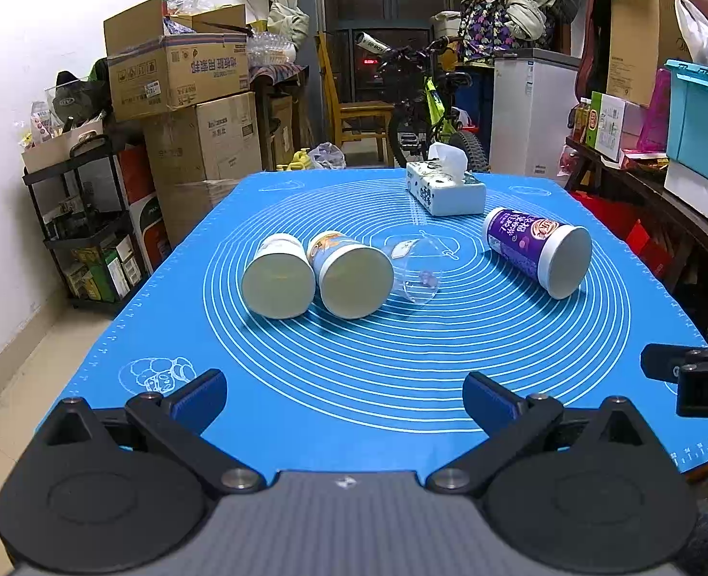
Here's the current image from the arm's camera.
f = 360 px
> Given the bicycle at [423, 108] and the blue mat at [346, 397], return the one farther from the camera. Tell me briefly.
The bicycle, by depth.
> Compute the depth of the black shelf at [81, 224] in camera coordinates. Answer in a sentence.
It's about 0.905 m away.
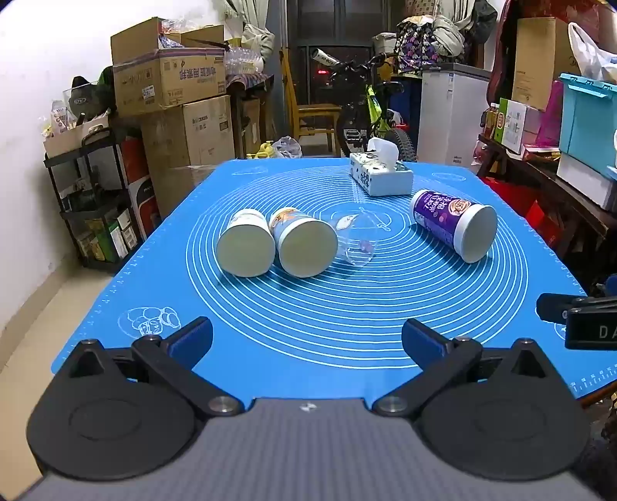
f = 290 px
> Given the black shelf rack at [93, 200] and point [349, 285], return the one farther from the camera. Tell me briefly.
The black shelf rack at [93, 200], by depth.
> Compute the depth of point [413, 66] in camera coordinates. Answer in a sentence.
It's about 1.708 m away.
